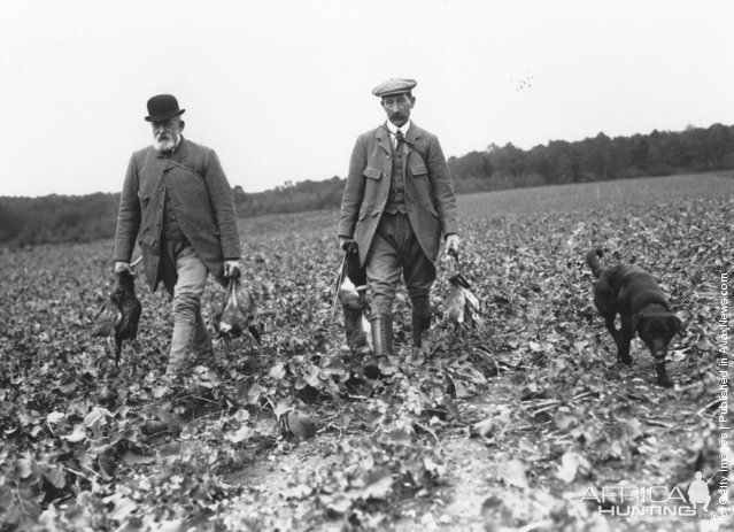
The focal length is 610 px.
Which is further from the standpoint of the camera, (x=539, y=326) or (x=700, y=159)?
(x=700, y=159)

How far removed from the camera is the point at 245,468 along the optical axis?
3.58m

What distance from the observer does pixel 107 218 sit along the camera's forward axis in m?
44.8

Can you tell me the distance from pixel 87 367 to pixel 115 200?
4968cm

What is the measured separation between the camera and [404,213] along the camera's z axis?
4.86 metres

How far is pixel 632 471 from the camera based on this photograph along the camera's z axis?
9.86ft

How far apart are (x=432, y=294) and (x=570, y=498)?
5.26 m

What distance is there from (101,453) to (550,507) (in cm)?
261

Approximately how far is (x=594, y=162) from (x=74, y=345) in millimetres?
75375

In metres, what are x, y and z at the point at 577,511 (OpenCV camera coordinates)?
(0.87, 1.02, 2.54)

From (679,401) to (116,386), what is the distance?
432cm

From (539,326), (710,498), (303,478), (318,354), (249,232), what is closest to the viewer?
(710,498)

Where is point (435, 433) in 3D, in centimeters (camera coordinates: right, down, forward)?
(41, 101, 370)

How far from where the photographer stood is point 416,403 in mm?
3725

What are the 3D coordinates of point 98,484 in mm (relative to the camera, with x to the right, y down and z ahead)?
(-1525, 1238, 3486)

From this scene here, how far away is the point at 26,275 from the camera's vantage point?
1995cm

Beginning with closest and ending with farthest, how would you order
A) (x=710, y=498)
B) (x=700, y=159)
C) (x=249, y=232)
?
1. (x=710, y=498)
2. (x=249, y=232)
3. (x=700, y=159)

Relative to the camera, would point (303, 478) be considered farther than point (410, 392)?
No

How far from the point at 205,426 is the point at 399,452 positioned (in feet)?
5.80

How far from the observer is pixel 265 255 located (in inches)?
705

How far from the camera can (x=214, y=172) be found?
512 cm

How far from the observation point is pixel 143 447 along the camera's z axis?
4.00m

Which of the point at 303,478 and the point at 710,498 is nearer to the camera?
the point at 710,498
